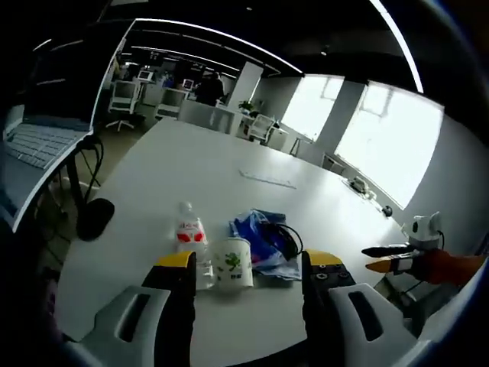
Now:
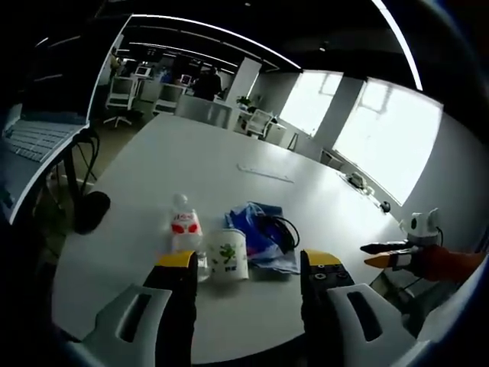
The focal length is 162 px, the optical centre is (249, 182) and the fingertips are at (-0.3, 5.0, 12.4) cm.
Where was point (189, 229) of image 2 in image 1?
[195, 238]
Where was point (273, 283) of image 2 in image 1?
[277, 290]
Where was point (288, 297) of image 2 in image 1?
[291, 302]
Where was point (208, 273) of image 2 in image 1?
[214, 281]
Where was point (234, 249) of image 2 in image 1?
[239, 258]
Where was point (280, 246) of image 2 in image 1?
[283, 253]
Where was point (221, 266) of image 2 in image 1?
[227, 274]
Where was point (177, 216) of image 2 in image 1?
[183, 225]
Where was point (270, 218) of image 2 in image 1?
[273, 225]
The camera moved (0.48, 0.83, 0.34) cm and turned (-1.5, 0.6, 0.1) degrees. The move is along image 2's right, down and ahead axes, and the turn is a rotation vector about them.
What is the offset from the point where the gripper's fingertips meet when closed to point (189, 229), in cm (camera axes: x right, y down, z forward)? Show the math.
Match in image 1: (195, 238)
Lens distortion: small
With the camera's turn undone = (195, 238) rotated by (1.5, -0.6, -0.1) degrees = (194, 234)
Parallax in x = 194 - 189 = 5 px, too small to triangulate
Estimated depth ≈ 23.3 cm
Right of the camera ≈ -9.3 cm
Down from the camera ≈ 7.3 cm
Offset = (right, down, depth) - fingertips = (-9.3, 7.3, 23.3) - (-0.3, 5.0, 12.4) = (-9.0, 2.3, 10.9) cm
Between the fingers? no
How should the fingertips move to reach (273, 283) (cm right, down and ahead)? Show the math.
Match in image 1: (277, 290)
Lens distortion: too large to triangulate
Estimated depth ≈ 26.6 cm
Right of the camera ≈ 4.8 cm
Down from the camera ≈ 19.5 cm
Offset = (right, down, depth) - fingertips = (4.8, 19.5, 26.6) - (-0.3, 5.0, 12.4) = (5.1, 14.5, 14.2) cm
Between the fingers? no
